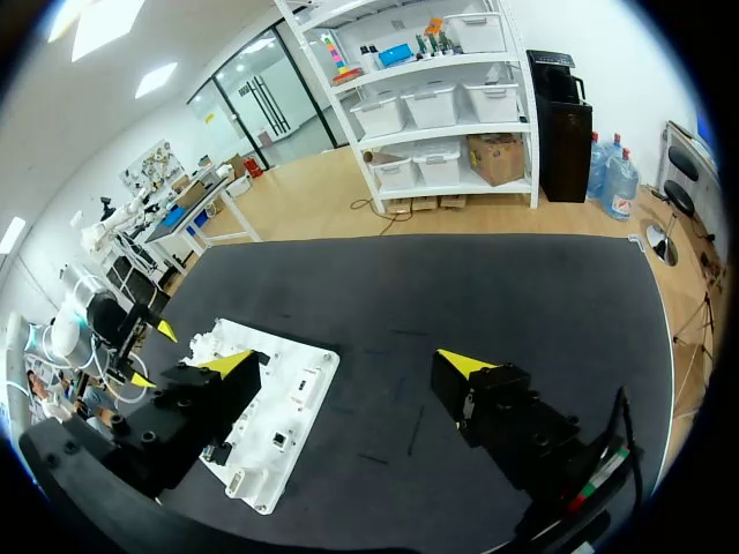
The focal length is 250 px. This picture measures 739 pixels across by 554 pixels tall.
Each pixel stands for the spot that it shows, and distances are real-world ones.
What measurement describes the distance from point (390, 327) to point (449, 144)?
4.599ft

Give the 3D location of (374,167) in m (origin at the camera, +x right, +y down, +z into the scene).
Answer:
(0.118, -0.682, 1.520)

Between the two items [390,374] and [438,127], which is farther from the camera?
[438,127]

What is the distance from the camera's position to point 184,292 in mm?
624

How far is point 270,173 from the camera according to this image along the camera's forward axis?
3.543m

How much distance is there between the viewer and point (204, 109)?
255.7cm

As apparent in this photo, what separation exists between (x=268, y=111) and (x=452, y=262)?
3487 millimetres

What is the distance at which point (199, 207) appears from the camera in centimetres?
149.0

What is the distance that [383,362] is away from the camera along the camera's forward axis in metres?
0.278

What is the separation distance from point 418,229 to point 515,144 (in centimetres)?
81.1

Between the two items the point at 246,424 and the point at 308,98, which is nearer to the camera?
the point at 246,424

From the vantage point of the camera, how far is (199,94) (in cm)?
233.0

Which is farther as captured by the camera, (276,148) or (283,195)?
(276,148)

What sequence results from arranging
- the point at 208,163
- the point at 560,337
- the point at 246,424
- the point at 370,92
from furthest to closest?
1. the point at 208,163
2. the point at 370,92
3. the point at 246,424
4. the point at 560,337

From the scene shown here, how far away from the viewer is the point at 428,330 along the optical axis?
0.283m

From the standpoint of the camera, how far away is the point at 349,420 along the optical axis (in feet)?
0.795

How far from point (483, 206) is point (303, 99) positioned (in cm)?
261.2

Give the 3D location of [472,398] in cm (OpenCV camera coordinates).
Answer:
(4.0, 4.4, 7.0)

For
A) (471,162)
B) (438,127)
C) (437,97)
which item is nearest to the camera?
(437,97)

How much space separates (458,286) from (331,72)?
1.471 meters

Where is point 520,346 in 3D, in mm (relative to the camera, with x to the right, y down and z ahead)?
(181, 85, 218)

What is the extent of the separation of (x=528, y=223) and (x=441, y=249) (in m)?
1.181

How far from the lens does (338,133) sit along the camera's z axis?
2850 mm
